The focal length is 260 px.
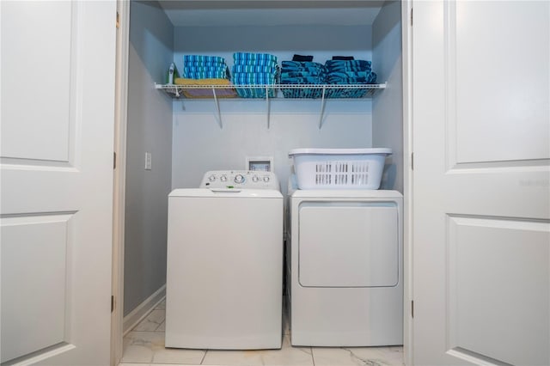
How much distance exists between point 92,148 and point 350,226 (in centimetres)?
133

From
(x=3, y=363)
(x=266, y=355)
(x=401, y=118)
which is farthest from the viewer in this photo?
(x=401, y=118)

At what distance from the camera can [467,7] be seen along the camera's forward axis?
109 centimetres

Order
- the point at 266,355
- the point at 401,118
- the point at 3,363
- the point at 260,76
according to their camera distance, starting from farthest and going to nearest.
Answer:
the point at 260,76 → the point at 401,118 → the point at 266,355 → the point at 3,363

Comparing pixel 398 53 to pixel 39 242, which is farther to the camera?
pixel 398 53

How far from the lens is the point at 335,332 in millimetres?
1411

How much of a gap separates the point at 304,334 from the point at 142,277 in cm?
115

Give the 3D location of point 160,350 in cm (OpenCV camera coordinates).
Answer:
(-63, 91, 140)

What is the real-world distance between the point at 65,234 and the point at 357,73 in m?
2.02

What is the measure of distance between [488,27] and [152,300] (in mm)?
2471

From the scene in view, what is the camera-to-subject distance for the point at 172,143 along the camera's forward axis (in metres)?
2.28

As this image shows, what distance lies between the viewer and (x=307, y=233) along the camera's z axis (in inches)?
56.4

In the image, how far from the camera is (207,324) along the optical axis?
1.38 metres

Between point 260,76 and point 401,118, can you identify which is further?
point 260,76

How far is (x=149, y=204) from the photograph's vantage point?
6.14 ft

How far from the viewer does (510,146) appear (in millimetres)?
1009

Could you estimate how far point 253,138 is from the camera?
7.48ft

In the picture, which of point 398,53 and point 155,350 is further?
point 398,53

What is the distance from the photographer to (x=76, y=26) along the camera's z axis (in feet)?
3.68

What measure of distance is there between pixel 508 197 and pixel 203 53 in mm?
2351

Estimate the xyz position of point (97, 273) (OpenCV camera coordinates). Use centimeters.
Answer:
(-82, 42, 118)

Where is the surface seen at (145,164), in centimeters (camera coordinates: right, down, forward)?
(-92, -13, 183)

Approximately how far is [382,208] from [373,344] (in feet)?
2.47
